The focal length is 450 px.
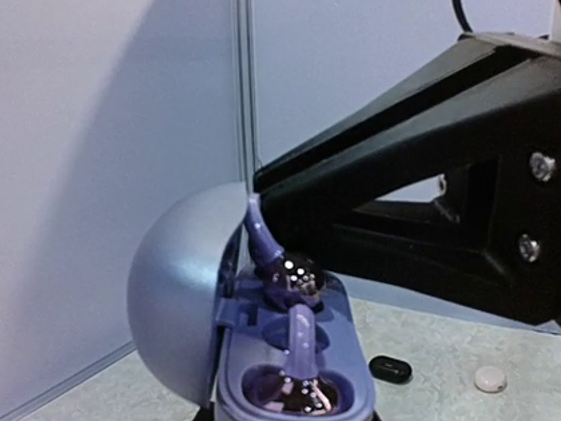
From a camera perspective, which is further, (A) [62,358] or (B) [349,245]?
(A) [62,358]

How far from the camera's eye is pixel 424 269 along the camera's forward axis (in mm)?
102

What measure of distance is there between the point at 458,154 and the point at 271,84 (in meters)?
0.890

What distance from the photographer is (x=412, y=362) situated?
670 millimetres

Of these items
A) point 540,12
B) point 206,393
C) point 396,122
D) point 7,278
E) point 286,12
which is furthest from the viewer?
point 286,12

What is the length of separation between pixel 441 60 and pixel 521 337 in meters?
0.740

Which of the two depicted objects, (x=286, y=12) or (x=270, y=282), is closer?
(x=270, y=282)

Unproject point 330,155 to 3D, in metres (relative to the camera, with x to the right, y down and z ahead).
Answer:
(0.012, -0.013, 0.107)

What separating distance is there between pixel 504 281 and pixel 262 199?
6.2cm

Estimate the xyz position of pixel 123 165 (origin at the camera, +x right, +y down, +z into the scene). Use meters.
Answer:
(-0.260, -0.073, 0.720)

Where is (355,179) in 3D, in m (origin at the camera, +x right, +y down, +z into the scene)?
(0.016, -0.006, 0.093)

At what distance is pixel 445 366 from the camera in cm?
65.1

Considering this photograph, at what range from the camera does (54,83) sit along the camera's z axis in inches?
22.90

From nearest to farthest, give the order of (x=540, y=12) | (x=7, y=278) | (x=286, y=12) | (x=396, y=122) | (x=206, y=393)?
(x=206, y=393)
(x=396, y=122)
(x=7, y=278)
(x=540, y=12)
(x=286, y=12)

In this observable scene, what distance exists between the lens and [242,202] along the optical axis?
0.100 meters

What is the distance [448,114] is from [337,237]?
0.036 metres

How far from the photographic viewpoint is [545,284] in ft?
0.317

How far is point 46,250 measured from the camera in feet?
1.999

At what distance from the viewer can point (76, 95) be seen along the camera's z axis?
0.620m

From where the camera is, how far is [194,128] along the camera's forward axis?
2.811 ft

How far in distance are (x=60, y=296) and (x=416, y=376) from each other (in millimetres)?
554

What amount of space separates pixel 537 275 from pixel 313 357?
2.38 inches

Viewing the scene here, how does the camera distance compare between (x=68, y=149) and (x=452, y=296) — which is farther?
(x=68, y=149)
